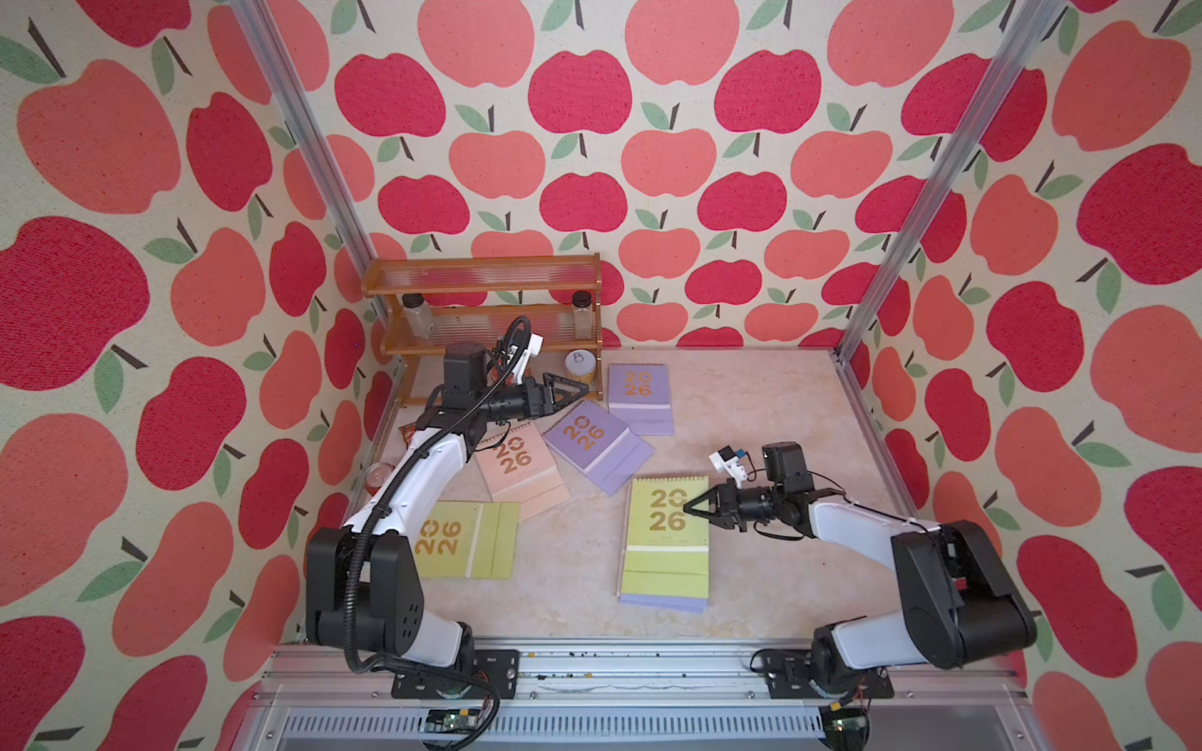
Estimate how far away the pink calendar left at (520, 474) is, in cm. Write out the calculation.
Edge pixels: (488, 490), (552, 458)
Actual span ≈ 15.0 cm
Apparent span = √((552 − 488)² + (490 − 458)²) = 72 px
Focal length ≈ 460 px
Depth = focal length × actual span / apparent span = 460 × 15.0 / 72 = 95.8 cm
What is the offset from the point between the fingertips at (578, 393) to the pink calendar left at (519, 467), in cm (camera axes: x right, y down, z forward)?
-13.9, 16.2, 21.2
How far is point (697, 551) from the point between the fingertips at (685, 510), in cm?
8.0
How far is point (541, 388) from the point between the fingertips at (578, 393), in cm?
9.8
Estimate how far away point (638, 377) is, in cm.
116.2
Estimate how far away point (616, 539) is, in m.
0.903
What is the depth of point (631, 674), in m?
0.770
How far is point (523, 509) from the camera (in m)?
0.943
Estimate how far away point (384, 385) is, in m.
1.170
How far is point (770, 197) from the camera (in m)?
0.961
